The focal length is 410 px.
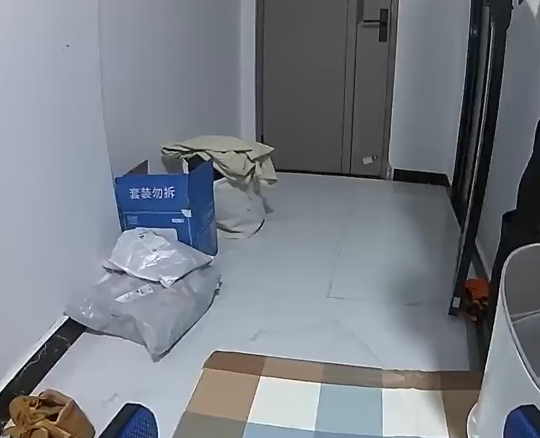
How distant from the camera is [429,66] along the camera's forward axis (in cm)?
221.5

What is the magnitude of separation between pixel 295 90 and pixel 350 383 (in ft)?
7.75

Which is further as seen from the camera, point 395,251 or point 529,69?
point 395,251

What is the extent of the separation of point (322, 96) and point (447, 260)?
141.4 cm

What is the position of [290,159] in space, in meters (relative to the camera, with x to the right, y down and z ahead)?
(0.132, -0.400, 2.703)

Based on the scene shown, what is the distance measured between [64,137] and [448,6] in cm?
214.0

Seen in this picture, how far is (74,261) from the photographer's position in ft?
3.79

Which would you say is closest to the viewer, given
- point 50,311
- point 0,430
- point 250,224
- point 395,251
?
point 0,430

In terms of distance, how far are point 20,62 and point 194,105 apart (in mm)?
1122

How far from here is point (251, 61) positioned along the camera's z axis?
96.51 inches

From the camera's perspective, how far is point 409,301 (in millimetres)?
1245

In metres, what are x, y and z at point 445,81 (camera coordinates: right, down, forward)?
(1.018, -0.877, 2.214)

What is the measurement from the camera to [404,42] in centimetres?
221.1

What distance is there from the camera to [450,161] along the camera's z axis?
7.837ft

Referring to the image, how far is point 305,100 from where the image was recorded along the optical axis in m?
2.53

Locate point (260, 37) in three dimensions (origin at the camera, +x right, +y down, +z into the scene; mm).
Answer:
(-93, -1164, 2427)

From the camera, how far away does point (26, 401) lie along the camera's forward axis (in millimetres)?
781

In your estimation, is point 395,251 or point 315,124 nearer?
point 395,251

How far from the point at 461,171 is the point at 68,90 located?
191.1cm

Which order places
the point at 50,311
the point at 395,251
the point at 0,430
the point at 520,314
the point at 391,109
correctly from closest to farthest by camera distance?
the point at 520,314 → the point at 0,430 → the point at 50,311 → the point at 395,251 → the point at 391,109

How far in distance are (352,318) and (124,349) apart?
0.68 m

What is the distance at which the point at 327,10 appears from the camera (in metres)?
2.27
